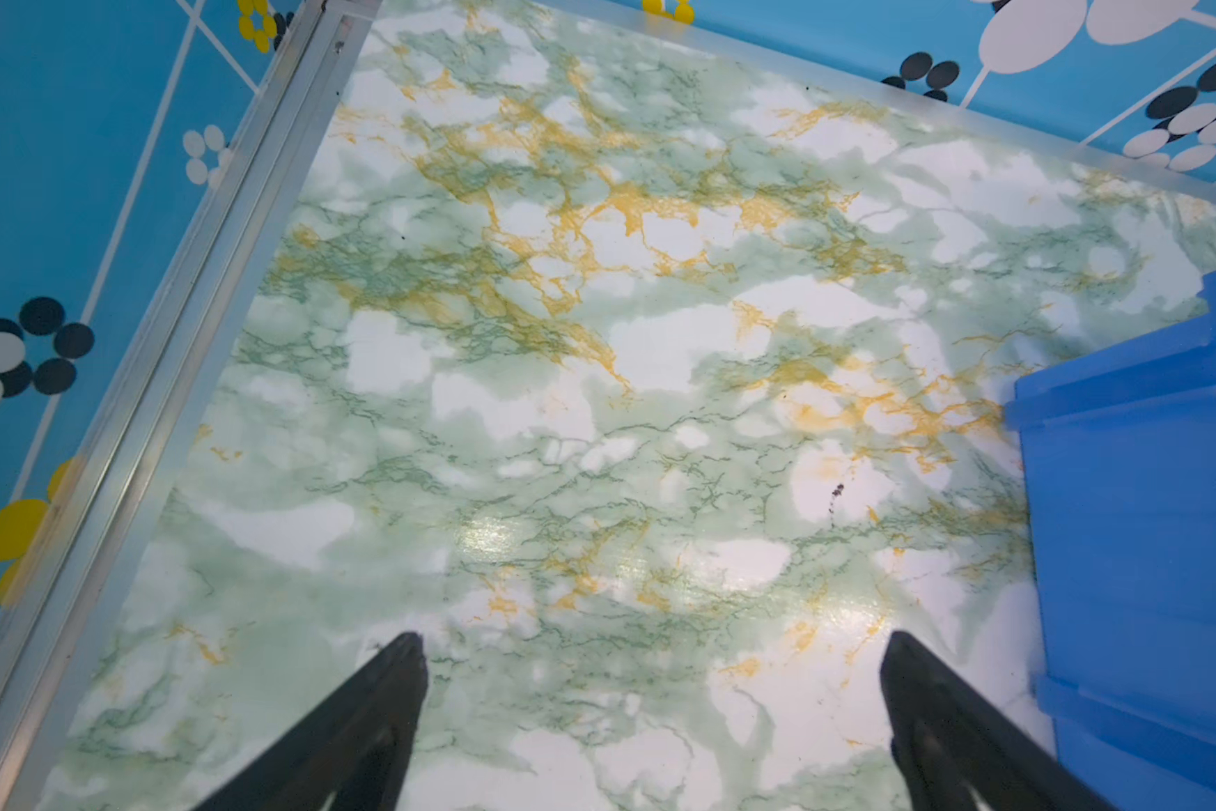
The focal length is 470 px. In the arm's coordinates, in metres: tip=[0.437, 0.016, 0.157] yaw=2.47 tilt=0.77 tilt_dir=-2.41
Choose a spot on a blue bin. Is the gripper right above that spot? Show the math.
Blue bin: at (1153, 428)
Where the gripper would land: (594, 592)
Error right in the image ≈ 0.239 m
Error up in the image ≈ 0.065 m
Image right, in the arm's axes = (cos(yaw), sin(yaw)) = (cos(2.47), sin(2.47)) = (-0.783, 0.622)
Image up, in the arm's axes = (-sin(yaw), cos(yaw)) = (-0.622, -0.783)
Move = error right · image right + error up · image up = 0.239 · (-0.783, 0.622) + 0.065 · (-0.622, -0.783) = (-0.228, 0.098) m
Goal = tip + move = (0.437, 0.016) + (-0.228, 0.098) = (0.209, 0.114) m
Length of the move = √((-0.228)² + 0.098²) = 0.248 m
Lined up (within 0.02 m)? 0.248 ≥ 0.02, so no
